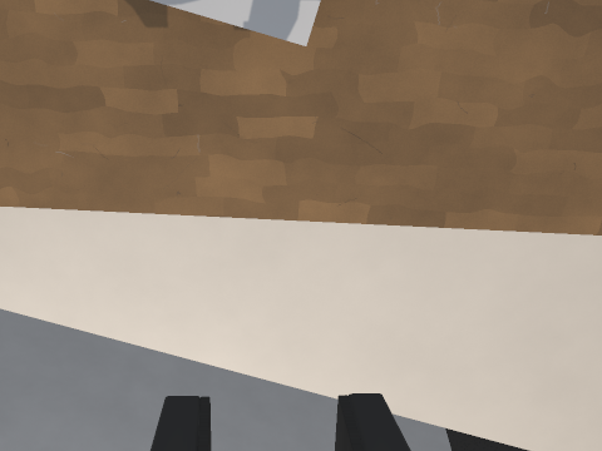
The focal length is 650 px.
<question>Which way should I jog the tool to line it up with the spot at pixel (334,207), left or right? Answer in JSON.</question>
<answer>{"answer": "right"}</answer>
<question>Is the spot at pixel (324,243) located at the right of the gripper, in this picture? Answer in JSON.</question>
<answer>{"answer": true}</answer>
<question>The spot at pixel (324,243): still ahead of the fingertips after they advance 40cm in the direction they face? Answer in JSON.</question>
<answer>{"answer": false}</answer>
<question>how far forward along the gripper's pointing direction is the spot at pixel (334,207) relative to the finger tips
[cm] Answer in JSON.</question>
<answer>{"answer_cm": 24.7}</answer>
